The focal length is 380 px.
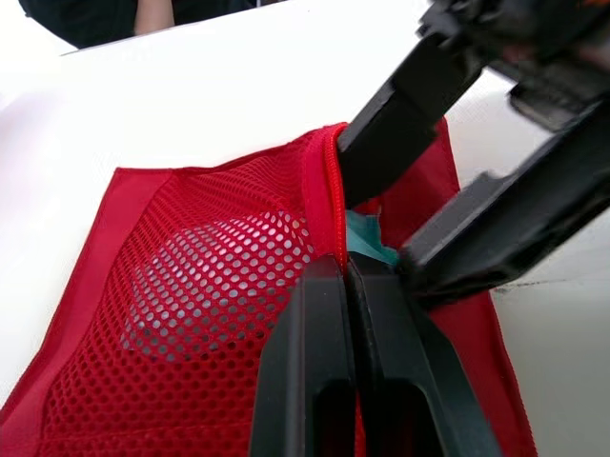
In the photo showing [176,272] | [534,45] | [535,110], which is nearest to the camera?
[534,45]

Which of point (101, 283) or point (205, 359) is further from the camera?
point (101, 283)

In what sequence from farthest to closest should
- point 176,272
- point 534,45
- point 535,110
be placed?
1. point 176,272
2. point 535,110
3. point 534,45

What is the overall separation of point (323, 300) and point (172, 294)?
0.257 feet

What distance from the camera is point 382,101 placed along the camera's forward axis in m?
0.120

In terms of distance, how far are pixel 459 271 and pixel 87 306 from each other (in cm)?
14.4

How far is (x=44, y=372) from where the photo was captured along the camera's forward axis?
5.31 inches

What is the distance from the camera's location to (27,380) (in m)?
0.133

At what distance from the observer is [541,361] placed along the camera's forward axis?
110 mm

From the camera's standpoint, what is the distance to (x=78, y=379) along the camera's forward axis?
11.9cm

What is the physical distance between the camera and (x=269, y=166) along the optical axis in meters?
0.179

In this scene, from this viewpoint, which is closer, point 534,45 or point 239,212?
point 534,45

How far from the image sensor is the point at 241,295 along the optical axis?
0.393 feet

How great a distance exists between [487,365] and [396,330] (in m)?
0.060

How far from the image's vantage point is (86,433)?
106mm

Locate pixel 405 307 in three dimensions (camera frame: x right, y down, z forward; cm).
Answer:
(1.8, 1.4, 6.9)

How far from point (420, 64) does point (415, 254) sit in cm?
6.3

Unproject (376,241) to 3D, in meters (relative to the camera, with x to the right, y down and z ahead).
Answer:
(0.023, 0.004, 0.127)

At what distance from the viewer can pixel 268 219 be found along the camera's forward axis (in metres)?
0.140

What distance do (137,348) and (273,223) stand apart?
0.060m

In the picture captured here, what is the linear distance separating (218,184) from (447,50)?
0.112 meters

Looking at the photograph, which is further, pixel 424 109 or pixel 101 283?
pixel 101 283

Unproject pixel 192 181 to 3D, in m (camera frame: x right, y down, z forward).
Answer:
(-0.059, -0.024, 0.191)
